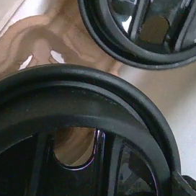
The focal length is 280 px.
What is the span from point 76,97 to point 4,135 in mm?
25

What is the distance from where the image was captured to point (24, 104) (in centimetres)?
8.6

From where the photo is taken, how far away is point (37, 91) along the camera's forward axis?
93 mm

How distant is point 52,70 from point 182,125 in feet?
0.615

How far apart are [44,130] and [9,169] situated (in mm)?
18

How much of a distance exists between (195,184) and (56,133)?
4.4 centimetres

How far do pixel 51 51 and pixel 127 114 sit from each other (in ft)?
0.683

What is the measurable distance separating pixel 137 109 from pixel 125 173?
2.3 cm

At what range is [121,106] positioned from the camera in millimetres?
98

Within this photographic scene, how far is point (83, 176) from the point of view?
0.298 feet

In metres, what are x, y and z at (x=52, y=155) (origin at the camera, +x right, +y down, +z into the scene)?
(-0.014, 0.018, 0.087)

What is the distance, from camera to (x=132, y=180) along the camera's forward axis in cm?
9.3

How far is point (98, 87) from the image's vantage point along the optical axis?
0.098 metres

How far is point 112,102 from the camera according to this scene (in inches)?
3.79

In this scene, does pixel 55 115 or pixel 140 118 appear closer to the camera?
pixel 55 115

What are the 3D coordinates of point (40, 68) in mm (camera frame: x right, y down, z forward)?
(-19, -10, 92)

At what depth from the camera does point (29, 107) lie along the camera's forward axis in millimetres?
83

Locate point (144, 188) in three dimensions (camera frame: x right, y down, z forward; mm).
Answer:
(15, 29, 94)

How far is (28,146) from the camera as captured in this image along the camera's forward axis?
8.4cm
